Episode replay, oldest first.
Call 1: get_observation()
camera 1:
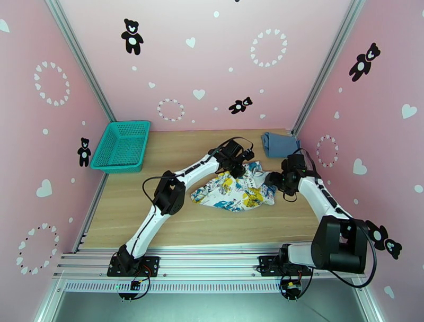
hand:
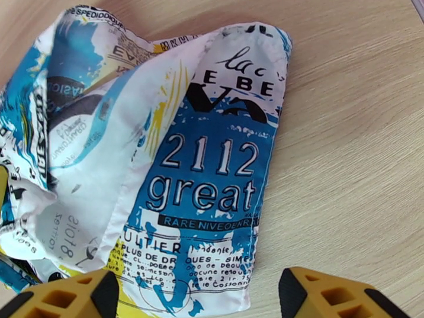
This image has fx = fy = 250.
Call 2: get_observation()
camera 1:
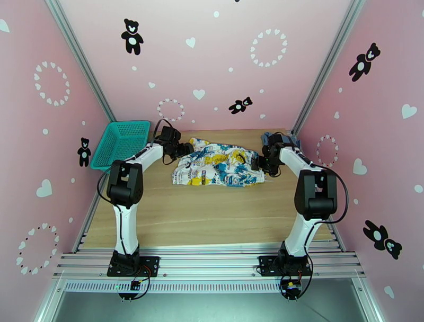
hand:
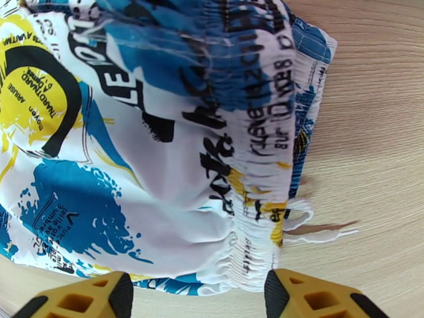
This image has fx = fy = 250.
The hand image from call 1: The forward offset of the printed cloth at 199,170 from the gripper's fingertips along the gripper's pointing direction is 6 centimetres.
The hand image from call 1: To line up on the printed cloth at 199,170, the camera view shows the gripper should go up.
